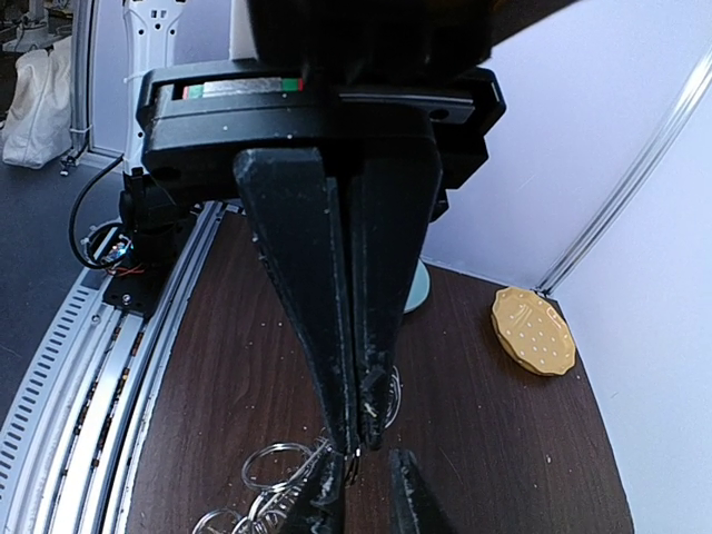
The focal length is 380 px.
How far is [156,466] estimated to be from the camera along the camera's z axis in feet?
0.966

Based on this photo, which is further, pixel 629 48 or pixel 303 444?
pixel 629 48

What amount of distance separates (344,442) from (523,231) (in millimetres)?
721

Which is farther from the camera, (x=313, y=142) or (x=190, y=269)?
(x=190, y=269)

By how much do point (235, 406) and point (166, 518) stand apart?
0.145 m

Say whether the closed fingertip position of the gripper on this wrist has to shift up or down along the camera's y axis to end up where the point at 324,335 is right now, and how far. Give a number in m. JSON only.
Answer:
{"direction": "up", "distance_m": 0.039}

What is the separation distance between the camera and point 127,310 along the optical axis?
39.2 centimetres

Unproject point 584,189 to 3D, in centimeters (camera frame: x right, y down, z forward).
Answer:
(44.2, -14.6, 64.7)

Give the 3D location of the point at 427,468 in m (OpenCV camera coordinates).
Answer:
(0.079, 0.242, 0.397)

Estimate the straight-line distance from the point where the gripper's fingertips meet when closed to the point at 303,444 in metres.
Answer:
0.319

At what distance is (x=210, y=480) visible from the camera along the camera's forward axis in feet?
1.010

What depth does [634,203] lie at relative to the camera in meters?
0.613

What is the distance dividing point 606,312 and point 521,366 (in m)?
0.234

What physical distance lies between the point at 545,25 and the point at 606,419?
0.673 m

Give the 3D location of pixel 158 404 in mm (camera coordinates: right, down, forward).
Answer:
(-213, 148, 340)

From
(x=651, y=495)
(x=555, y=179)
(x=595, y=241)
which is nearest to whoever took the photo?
(x=651, y=495)

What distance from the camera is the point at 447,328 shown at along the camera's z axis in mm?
578

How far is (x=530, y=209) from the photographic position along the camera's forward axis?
0.682 m

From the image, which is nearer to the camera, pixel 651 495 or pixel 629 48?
pixel 651 495

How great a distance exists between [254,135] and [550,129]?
63.5cm

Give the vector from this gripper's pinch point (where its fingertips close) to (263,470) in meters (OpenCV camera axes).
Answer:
(-0.100, 0.154, 0.244)

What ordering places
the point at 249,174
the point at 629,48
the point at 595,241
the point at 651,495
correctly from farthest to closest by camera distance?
the point at 595,241 > the point at 629,48 > the point at 651,495 > the point at 249,174

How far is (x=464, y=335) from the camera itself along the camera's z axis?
0.579 metres

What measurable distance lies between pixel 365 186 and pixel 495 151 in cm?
59.4

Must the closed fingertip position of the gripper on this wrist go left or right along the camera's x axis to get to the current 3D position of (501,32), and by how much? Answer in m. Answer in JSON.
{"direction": "right", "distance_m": 0.018}

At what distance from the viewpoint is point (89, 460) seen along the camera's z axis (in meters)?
0.266

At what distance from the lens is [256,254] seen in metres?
0.544
